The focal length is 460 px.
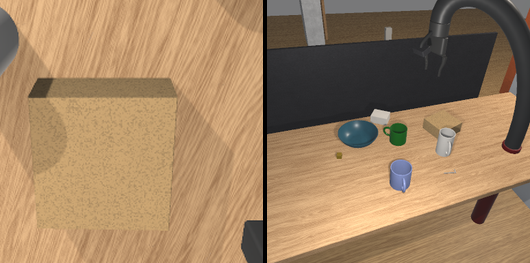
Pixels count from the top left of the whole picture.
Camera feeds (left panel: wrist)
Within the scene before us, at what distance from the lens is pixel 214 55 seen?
1.529ft

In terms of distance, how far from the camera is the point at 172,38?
0.46 metres

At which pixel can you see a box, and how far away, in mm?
(103,152), 435 mm

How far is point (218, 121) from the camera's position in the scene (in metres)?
0.49

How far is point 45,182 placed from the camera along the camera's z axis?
0.45m
